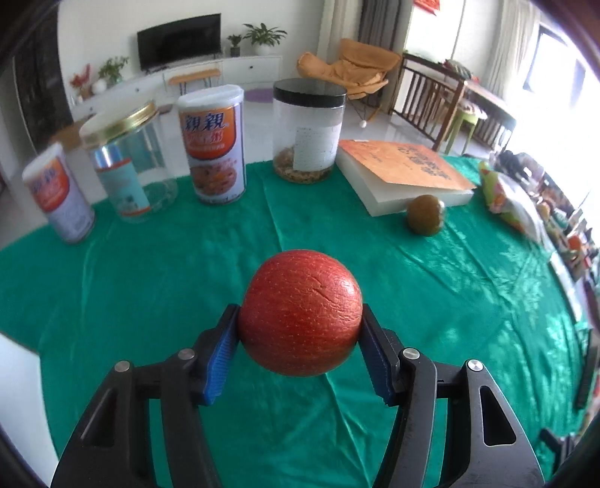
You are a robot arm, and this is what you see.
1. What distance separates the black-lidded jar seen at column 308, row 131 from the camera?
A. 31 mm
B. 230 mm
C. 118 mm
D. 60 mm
B
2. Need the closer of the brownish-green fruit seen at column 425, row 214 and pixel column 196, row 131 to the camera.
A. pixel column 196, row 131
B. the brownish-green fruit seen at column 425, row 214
A
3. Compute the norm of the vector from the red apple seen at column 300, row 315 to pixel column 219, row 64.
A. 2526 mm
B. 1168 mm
A
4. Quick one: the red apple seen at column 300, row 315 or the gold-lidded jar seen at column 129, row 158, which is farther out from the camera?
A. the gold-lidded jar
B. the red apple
A
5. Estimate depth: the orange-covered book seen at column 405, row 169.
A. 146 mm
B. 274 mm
B
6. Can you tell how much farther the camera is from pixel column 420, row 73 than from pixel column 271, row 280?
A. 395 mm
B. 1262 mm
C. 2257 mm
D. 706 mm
B
